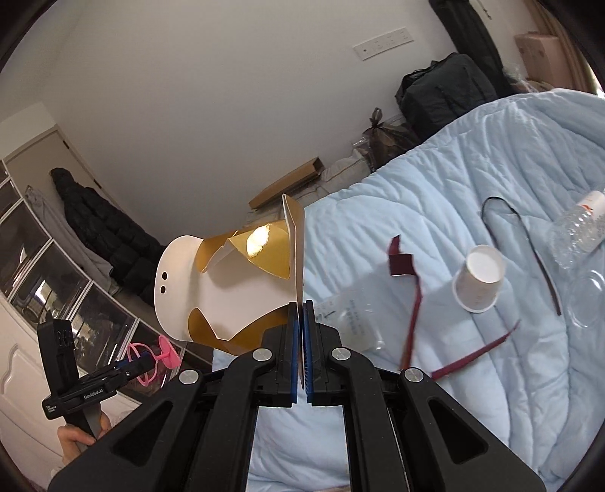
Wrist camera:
Farther one, the surface at x=458, y=287 or the surface at x=384, y=189?
A. the surface at x=384, y=189 B. the surface at x=458, y=287
Answer: A
Is it the surface at x=191, y=207 or the surface at x=473, y=346 that's closer to the camera?
A. the surface at x=191, y=207 B. the surface at x=473, y=346
Answer: B
how far away is the surface at x=289, y=446 from the camera in this shot
A. 214 millimetres B. 322 millimetres C. 485 millimetres D. 142 millimetres
Answer: A
How far does the surface at x=473, y=346 sit from the surface at x=458, y=287?
A. 75 millimetres B. 156 millimetres
Answer: A
